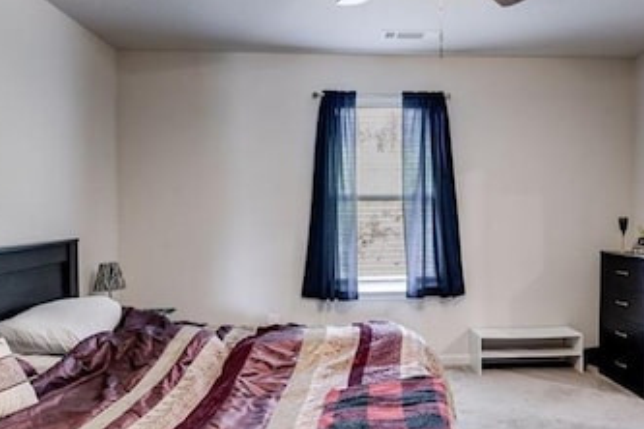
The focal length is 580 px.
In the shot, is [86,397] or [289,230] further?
[289,230]

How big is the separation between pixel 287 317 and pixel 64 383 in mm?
2382

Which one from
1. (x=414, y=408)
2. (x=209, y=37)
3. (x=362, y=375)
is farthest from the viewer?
(x=209, y=37)

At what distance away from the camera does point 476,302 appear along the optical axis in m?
4.82

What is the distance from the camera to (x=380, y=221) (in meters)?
4.89

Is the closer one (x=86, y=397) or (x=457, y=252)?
(x=86, y=397)

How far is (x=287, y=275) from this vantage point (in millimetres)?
4835

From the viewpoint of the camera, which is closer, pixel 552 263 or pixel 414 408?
pixel 414 408

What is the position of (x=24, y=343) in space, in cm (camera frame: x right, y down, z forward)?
(-136, 59, 283)

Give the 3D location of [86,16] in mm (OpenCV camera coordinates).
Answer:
(-1521, -1293, 3932)

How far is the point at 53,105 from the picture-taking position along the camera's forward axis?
147 inches

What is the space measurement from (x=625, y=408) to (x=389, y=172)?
8.09 ft

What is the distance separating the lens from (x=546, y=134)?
4838 mm

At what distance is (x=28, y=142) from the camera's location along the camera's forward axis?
3.44 m

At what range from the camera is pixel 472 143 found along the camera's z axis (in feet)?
15.9

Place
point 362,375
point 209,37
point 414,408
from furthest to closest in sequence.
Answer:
point 209,37 → point 362,375 → point 414,408

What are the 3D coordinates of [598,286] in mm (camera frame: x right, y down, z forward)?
(2393, 626, 4833)

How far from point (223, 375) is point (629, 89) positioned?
4.16m

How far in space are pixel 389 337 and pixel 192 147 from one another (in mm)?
2545

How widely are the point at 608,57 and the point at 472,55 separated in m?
1.19

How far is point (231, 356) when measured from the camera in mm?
2980

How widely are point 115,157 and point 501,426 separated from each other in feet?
11.5

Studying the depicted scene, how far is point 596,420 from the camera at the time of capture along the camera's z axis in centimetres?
349
